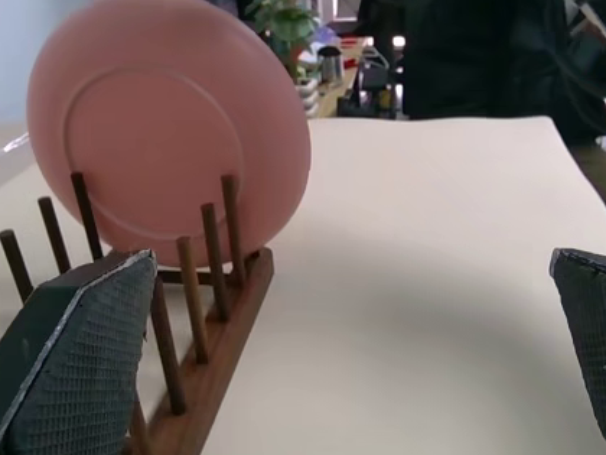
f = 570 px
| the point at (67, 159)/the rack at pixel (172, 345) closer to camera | the rack at pixel (172, 345) |
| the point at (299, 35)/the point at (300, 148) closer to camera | the point at (300, 148) |
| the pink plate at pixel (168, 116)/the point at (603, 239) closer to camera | the pink plate at pixel (168, 116) |
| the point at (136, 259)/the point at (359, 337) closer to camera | the point at (136, 259) |
